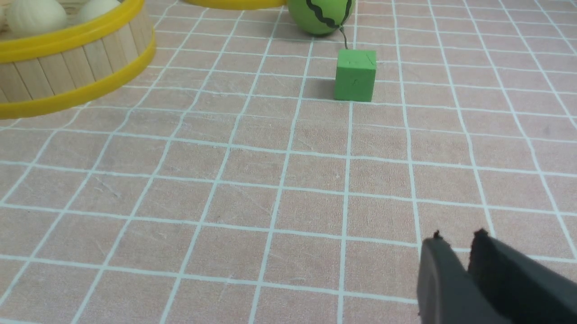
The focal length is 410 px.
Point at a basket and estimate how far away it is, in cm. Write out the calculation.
Pixel: (67, 67)
Endpoints: (67, 28), (83, 103)
Apparent size = √((83 − 67)² + (103 − 28)²) = 77 px
Real size ≈ 6.8 cm
Distance from the camera = focal length × real size ÷ apparent size = 410 × 6.8 ÷ 77 = 36.2 cm
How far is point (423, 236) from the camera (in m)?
0.268
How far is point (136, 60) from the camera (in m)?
0.413
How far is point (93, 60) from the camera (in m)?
0.372
